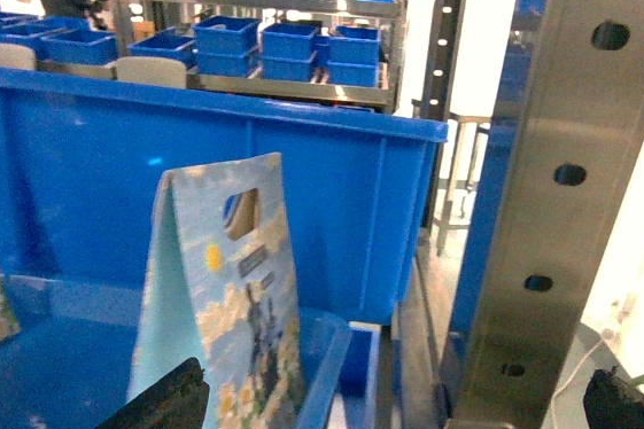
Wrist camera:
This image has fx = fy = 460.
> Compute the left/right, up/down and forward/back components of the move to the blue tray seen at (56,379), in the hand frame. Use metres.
left: 0.21 m, down: 0.15 m, forward: 0.15 m
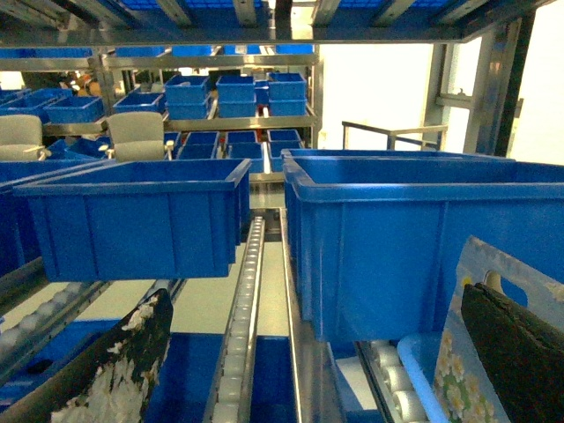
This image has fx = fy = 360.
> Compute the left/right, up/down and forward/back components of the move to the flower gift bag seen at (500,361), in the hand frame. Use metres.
right: 0.04 m, down: 0.00 m, back: 0.02 m
